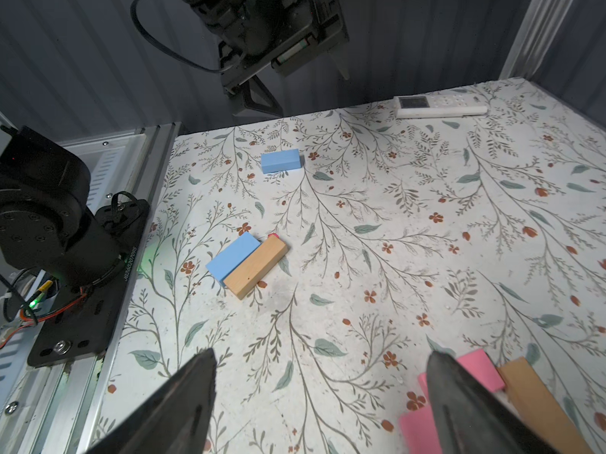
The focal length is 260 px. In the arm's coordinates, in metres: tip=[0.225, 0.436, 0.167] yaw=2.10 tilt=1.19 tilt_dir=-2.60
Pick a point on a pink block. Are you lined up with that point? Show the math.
Pink block: at (418, 421)
Where the gripper would land if it went straight down: (331, 421)
Gap right in the picture ≈ 0.066 m
Gap up in the picture ≈ -0.002 m
Picture right, in the arm's axes = (cos(yaw), sin(yaw)) = (cos(2.10), sin(2.10)) = (-0.505, 0.863)
Picture up, in the arm's axes = (-sin(yaw), cos(yaw)) = (-0.863, -0.505)
Move = gap right · picture right + gap up · picture up = 0.066 · (-0.505, 0.863) + (-0.002) · (-0.863, -0.505) = (-0.032, 0.058) m
Goal = tip + move = (0.225, 0.436) + (-0.032, 0.058) = (0.193, 0.494) m
Distance to move = √((-0.032)² + 0.058²) = 0.066 m
Lined up (within 0.02 m)? 0.066 ≥ 0.02, so no
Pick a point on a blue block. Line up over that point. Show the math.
Blue block: at (278, 161)
Where the gripper would land if it went straight down: (331, 421)
Gap right in the picture ≈ -0.078 m
Gap up in the picture ≈ 0.300 m
Picture right, in the arm's axes = (cos(yaw), sin(yaw)) = (cos(2.10), sin(2.10)) = (-0.505, 0.863)
Picture up, in the arm's axes = (-sin(yaw), cos(yaw)) = (-0.863, -0.505)
Move = gap right · picture right + gap up · picture up = -0.078 · (-0.505, 0.863) + 0.300 · (-0.863, -0.505) = (-0.220, -0.219) m
Goal = tip + move = (0.225, 0.436) + (-0.220, -0.219) = (0.005, 0.217) m
Distance to move = √((-0.220)² + (-0.219)²) = 0.310 m
Lined up already (within 0.02 m)? 0.310 ≥ 0.02, so no
